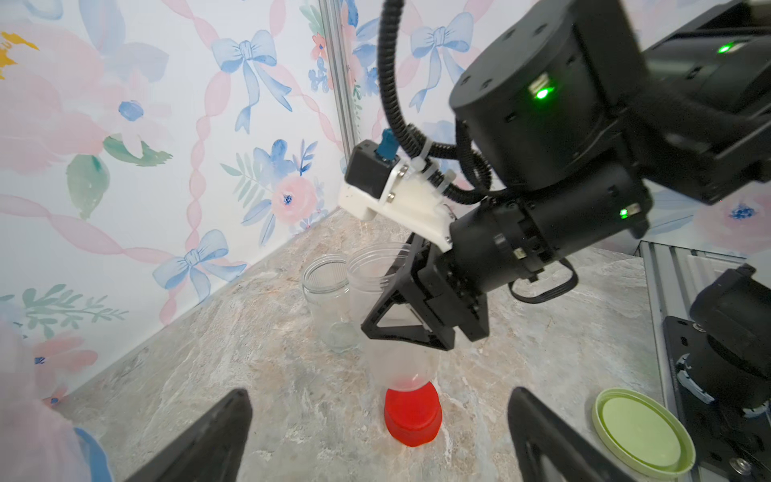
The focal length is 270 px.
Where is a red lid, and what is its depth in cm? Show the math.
Pixel: (413, 409)
Edges: (385, 420), (441, 411)
Size in the image = √((441 - 385)² + (420 - 411)²) = 57 px
Actual size ≈ 6.7 cm
Depth = focal length × actual size / size in the image = 270 × 6.7 / 57 = 31.7 cm
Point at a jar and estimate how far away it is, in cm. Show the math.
Pixel: (325, 282)
Edges: (320, 257), (339, 352)
Size in the image = √((339 - 320)² + (352 - 257)²) = 97 px
Actual size ≈ 14.4 cm
Depth = focal length × actual size / size in the image = 270 × 14.4 / 97 = 40.1 cm
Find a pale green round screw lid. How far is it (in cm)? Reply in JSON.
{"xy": [646, 437], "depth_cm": 28.4}
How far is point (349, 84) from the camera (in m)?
0.737
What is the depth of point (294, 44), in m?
0.623
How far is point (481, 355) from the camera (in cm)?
38.9
